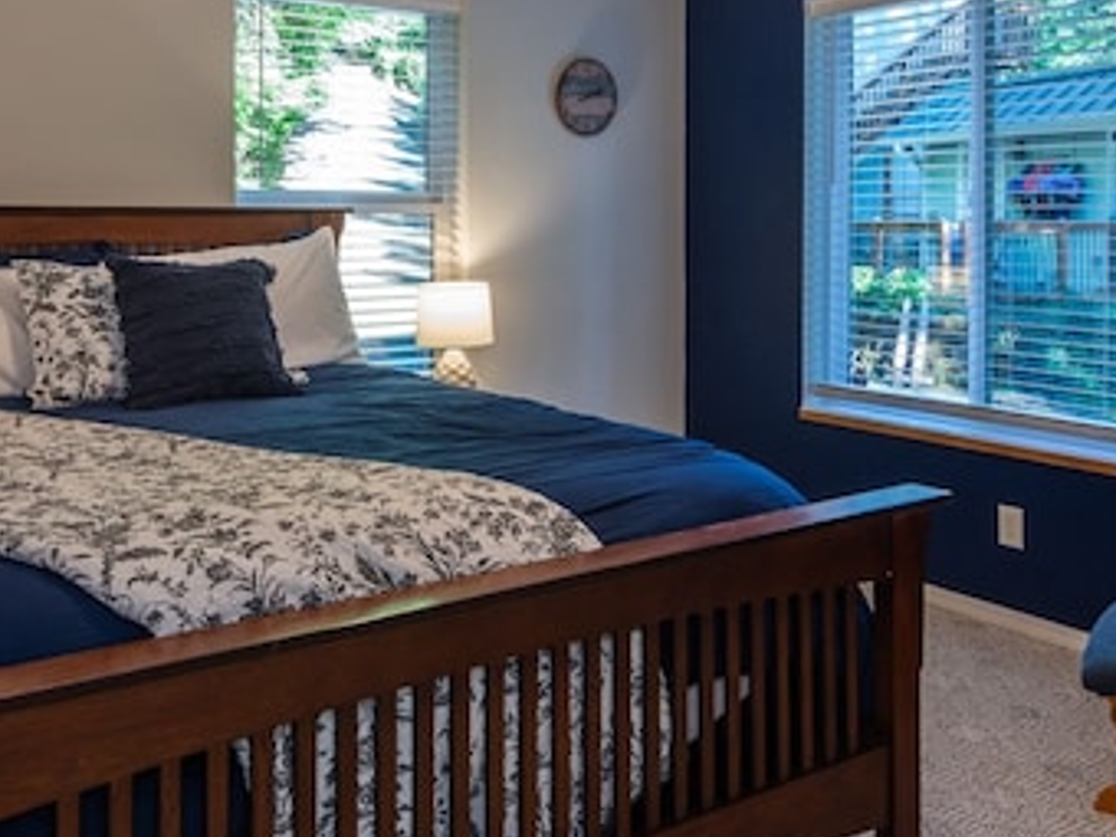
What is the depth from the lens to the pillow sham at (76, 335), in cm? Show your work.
Edges: (67, 262), (67, 409)
Physical size parallel to the image plane ≈ 34.8 cm
Apparent size = 409 − 262 = 147 px
Focal length ≈ 1160 px
Depth = focal length × physical size ÷ apparent size = 1160 × 34.8 ÷ 147 = 274.6 cm
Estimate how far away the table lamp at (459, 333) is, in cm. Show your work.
Edges: (457, 280), (457, 386)
Physical size parallel to the image plane ≈ 34.8 cm
Apparent size = 386 − 280 = 106 px
Depth = focal length × physical size ÷ apparent size = 1160 × 34.8 ÷ 106 = 380.8 cm
